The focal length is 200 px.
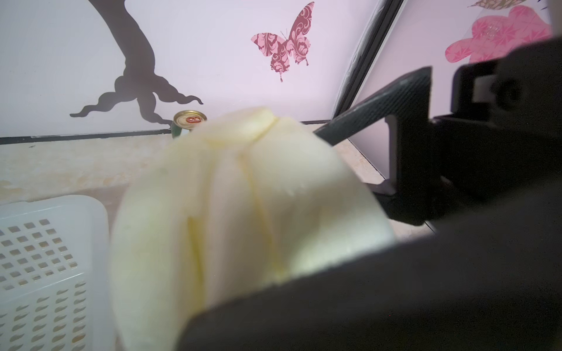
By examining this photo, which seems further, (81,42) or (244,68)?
(244,68)

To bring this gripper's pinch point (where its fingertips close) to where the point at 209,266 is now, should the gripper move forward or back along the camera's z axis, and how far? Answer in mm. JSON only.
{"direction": "back", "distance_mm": 52}

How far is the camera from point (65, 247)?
230 millimetres

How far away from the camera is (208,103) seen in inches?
20.45

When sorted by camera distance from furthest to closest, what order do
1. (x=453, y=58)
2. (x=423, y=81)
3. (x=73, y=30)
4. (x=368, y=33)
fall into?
(x=368, y=33)
(x=453, y=58)
(x=73, y=30)
(x=423, y=81)

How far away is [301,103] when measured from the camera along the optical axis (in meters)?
0.662

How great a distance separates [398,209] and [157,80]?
1.696ft

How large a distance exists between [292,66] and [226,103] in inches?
8.45

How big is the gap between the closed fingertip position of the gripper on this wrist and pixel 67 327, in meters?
0.297

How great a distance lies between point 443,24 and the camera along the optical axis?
456 millimetres

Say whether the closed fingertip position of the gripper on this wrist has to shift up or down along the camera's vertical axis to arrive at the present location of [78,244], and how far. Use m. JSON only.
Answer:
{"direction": "down", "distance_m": 0.036}

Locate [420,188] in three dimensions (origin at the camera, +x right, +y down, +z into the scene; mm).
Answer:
(67, 10, 96)

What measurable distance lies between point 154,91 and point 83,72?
0.373 ft

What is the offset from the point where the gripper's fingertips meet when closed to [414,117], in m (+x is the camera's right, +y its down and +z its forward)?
(0.058, -0.071, -0.008)

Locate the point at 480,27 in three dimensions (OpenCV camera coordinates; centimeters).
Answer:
(40.8, -27.0, 40.5)

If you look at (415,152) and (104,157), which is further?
(104,157)

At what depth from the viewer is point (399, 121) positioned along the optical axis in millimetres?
87

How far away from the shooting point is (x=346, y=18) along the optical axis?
1.778ft

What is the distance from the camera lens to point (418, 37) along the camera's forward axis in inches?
19.84

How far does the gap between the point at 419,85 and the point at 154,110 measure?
53.8 centimetres

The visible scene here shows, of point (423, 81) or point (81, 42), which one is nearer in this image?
point (423, 81)

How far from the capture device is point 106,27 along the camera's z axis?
0.349 m

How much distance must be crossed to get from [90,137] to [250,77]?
0.383 metres

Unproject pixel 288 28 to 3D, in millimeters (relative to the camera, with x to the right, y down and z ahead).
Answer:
(12, -327, 495)

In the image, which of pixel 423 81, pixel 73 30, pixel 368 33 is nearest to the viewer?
pixel 423 81

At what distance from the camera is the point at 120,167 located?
375 millimetres

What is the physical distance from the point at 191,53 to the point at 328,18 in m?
0.361
